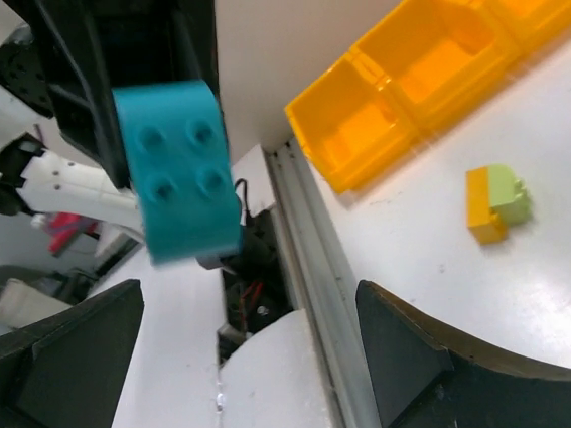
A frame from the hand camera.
Sweeping a sheet leftward across the whole view, which ends up covered last: the pale green lego located at (511, 201) or the teal-blue lego located at (175, 141)?
Answer: the teal-blue lego
If the pale green lego located at (511, 201) were put where the teal-blue lego located at (175, 141) is and the teal-blue lego located at (175, 141) where the pale green lego located at (511, 201) is, would the teal-blue lego located at (175, 141) be moving toward the camera?
Answer: no
After a horizontal mirror of the image, is the pale green lego located at (511, 201) found to the left or right of the teal-blue lego located at (175, 141)?
Answer: left
